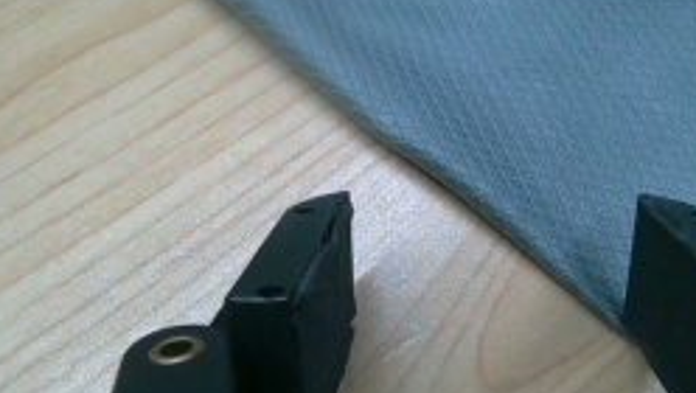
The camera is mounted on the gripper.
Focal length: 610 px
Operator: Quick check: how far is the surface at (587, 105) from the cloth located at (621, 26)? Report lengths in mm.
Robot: 25 millimeters
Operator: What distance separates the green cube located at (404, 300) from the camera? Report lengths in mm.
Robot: no green cube in this image
